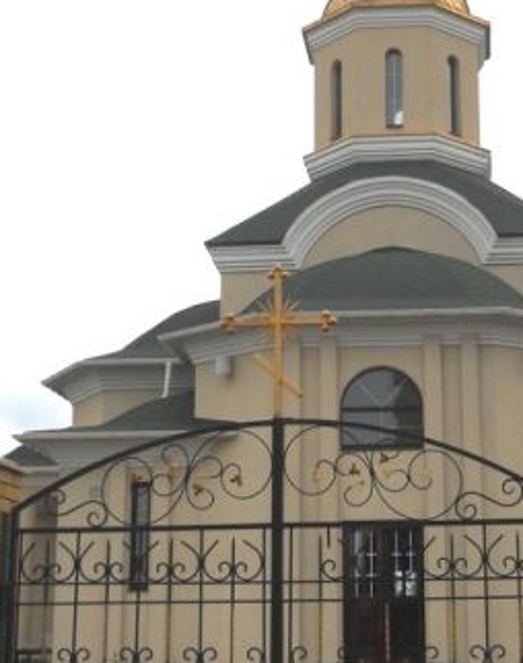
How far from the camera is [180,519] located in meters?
17.0

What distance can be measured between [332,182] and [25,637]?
8.56m

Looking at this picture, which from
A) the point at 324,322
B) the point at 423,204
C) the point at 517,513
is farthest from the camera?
the point at 423,204

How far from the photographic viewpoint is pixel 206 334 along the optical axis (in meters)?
17.9

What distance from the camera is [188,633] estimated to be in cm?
1677

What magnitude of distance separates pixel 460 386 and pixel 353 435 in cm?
154

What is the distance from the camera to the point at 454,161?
72.8 ft

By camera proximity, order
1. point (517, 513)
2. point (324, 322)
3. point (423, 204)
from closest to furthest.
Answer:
1. point (324, 322)
2. point (517, 513)
3. point (423, 204)

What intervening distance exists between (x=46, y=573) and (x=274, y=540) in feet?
3.75

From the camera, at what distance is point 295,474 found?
16891 mm

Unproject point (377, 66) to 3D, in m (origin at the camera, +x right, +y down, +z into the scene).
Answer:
(2.01, -4.57, 22.76)

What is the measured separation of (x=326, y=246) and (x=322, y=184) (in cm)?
198

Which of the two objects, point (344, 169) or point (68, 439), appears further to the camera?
point (344, 169)

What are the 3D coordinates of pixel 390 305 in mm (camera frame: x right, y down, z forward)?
(1660, -332, 17059)

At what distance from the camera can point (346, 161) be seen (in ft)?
73.1

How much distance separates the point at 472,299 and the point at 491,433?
68.5 inches

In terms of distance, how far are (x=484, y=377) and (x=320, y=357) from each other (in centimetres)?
215

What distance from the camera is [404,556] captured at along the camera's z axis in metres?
15.8

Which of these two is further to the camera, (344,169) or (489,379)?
(344,169)

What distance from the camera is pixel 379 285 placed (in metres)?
17.5

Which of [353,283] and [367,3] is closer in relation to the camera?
[353,283]

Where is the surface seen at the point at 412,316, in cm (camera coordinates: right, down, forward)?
(192, -20, 1680)

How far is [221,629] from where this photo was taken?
54.2 feet
